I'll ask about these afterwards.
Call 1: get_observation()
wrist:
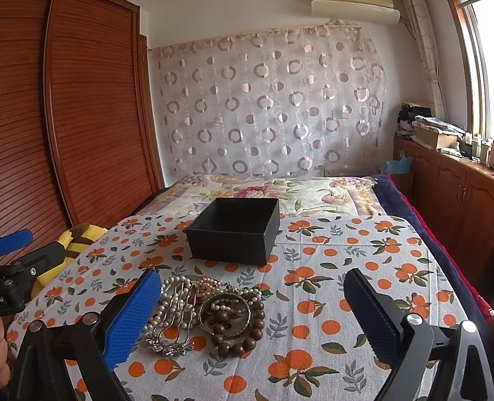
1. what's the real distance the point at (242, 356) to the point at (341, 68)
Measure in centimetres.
230.6
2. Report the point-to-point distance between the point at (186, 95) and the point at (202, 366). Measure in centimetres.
240.8
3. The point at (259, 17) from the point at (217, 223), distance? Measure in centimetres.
228.5
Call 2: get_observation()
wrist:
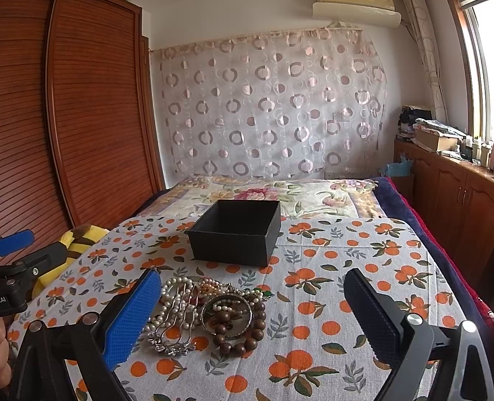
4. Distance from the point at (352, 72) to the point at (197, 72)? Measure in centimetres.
156.1
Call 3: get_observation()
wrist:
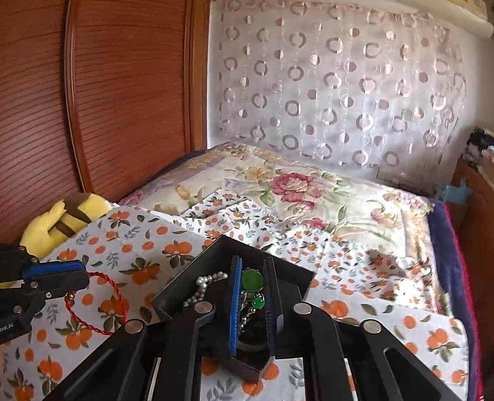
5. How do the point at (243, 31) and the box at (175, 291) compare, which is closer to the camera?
box at (175, 291)
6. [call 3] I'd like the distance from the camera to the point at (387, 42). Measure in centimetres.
122.6
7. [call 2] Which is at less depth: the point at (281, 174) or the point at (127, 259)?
point at (127, 259)
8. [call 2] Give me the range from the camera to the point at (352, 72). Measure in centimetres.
174.8
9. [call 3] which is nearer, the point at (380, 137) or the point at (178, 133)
point at (178, 133)
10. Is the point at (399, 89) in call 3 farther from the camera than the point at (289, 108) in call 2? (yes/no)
no
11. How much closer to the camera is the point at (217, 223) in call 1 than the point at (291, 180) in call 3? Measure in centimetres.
71.9
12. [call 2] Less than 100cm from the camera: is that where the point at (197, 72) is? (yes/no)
no
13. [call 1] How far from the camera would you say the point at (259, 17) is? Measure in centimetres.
171.7
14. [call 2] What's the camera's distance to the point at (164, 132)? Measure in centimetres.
233.6
